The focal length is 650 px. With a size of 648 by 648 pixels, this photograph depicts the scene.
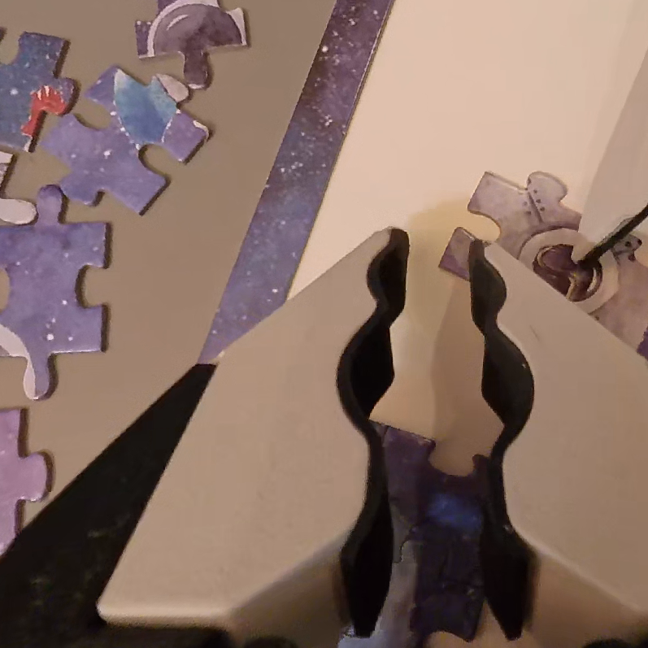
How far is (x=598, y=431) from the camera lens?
0.080 metres

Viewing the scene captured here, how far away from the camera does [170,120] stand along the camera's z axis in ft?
0.565

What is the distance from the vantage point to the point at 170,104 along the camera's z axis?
173 mm

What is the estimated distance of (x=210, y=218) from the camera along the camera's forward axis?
16.7 cm

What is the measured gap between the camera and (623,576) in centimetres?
6.3

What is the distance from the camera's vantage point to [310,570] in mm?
70

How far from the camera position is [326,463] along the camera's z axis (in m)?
0.082

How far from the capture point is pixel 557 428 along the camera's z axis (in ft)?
0.267

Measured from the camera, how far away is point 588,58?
160mm
